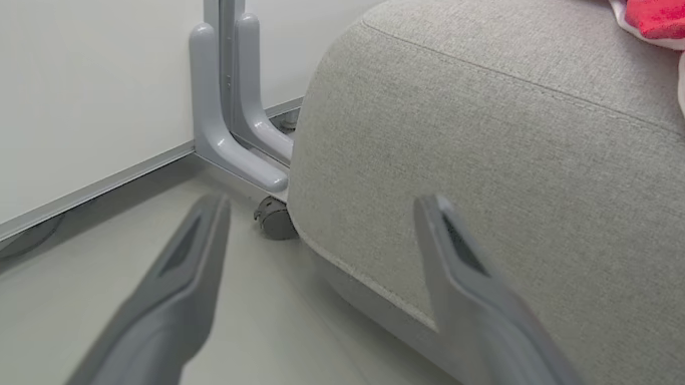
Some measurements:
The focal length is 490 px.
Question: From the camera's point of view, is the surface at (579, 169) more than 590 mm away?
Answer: no

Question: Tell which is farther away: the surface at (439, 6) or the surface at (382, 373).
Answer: the surface at (382, 373)

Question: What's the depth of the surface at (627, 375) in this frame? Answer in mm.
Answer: 320 mm

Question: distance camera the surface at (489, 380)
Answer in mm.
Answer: 63 mm

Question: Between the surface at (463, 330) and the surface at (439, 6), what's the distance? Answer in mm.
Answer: 371 mm

